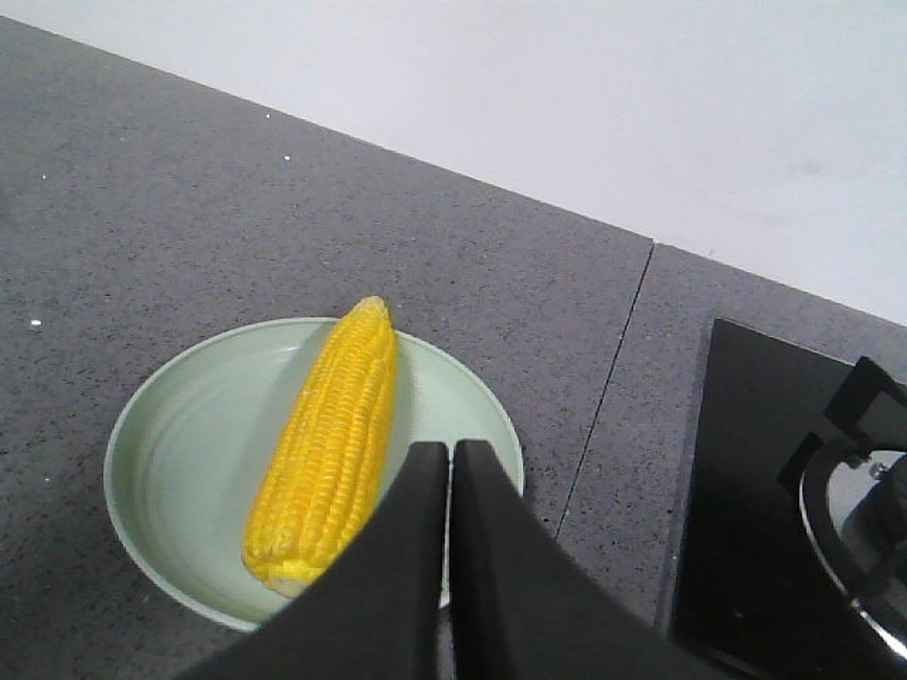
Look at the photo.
> The corn cob width? A rough figure will do.
5 cm
> Please tell me whether the green plate or the corn cob is farther from the camera.
The green plate
